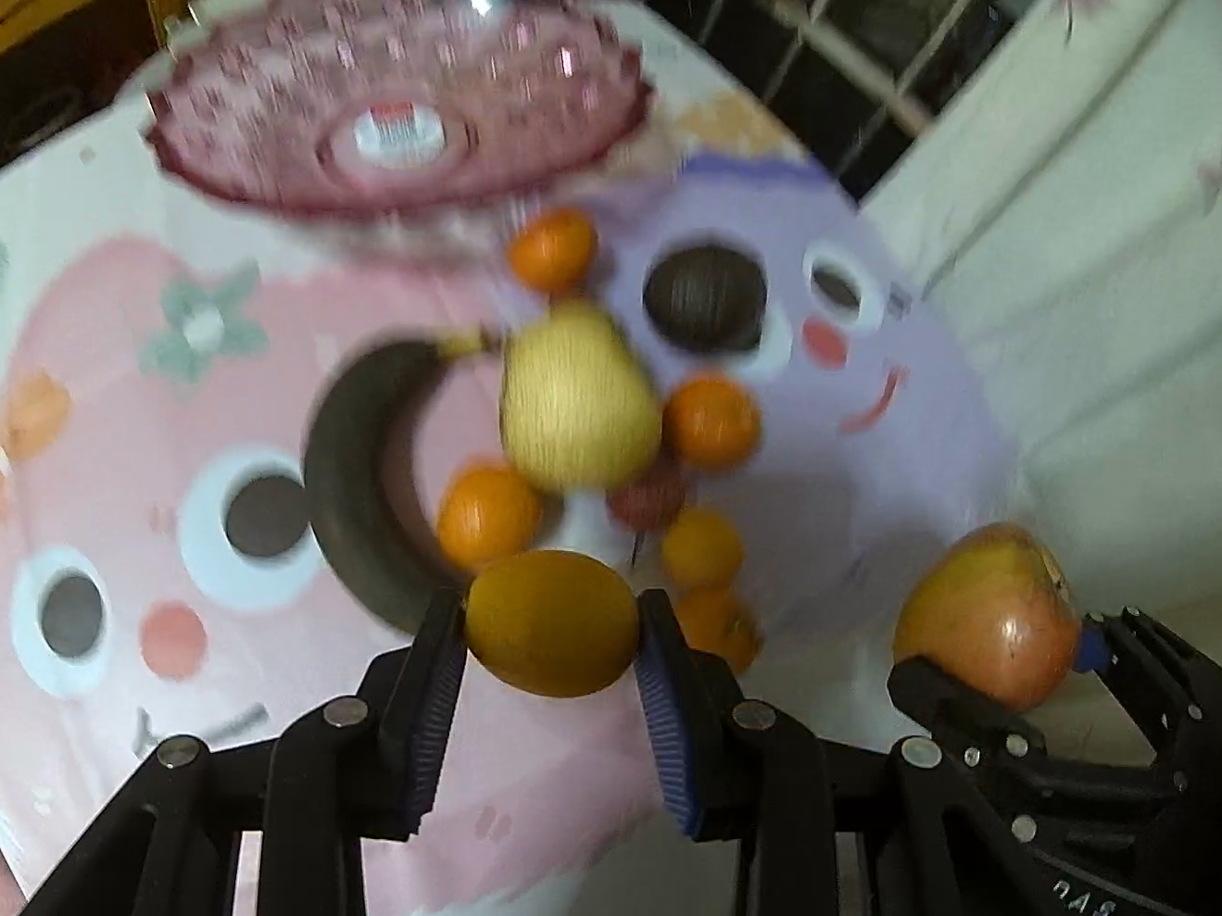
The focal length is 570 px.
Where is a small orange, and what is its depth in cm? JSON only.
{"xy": [711, 418], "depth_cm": 22.8}
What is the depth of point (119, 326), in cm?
23.0
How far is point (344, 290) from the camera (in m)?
0.257
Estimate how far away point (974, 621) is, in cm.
12.1
